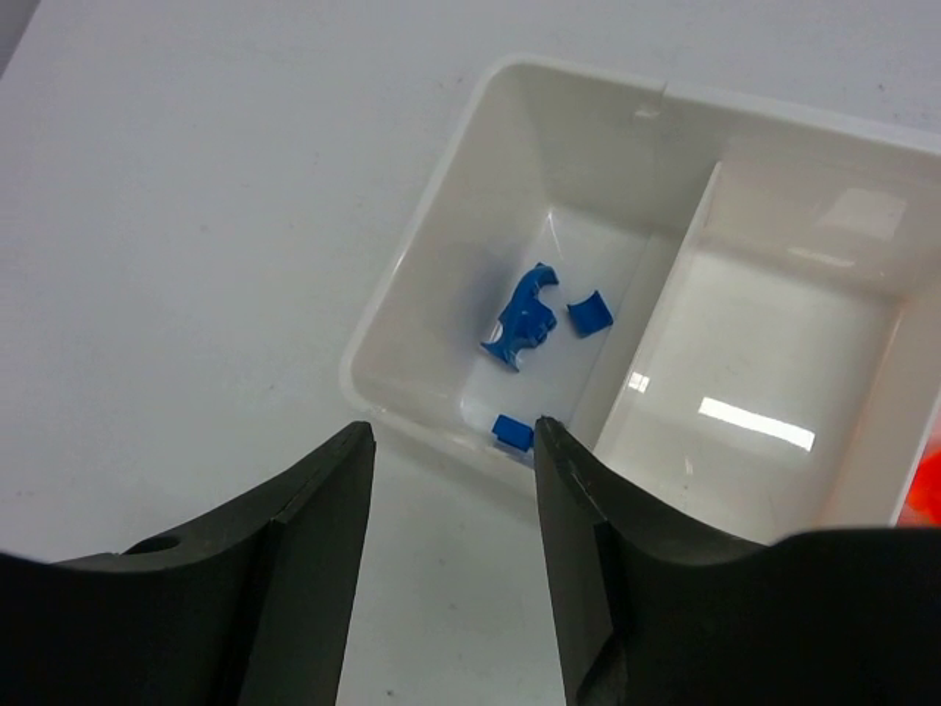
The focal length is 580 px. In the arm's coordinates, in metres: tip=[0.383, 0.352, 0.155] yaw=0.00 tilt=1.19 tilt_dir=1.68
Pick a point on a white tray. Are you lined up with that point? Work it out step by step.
White tray: pixel (440, 191)
Spot straight below the gripper: (487, 450)
Gap right in the image ≈ -0.015 m
Gap up in the image ≈ 0.093 m
Image right, in the arm's axes = (cos(yaw), sin(yaw)) = (cos(0.00), sin(0.00)) = (1.000, 0.000)
Image up, in the arm's axes = (-sin(yaw), cos(yaw)) = (0.000, 1.000)
Move = gap right × image right + gap up × image up = -0.015 × (1.000, 0.000) + 0.093 × (0.000, 1.000) = (-0.015, 0.093) m
New position = tip + move = (0.383, 0.352) + (-0.015, 0.093) = (0.368, 0.445) m
Distance to move = √((-0.015)² + 0.093²) = 0.094 m
Lined up (within 0.02 m)? 0.094 ≥ 0.02, so no
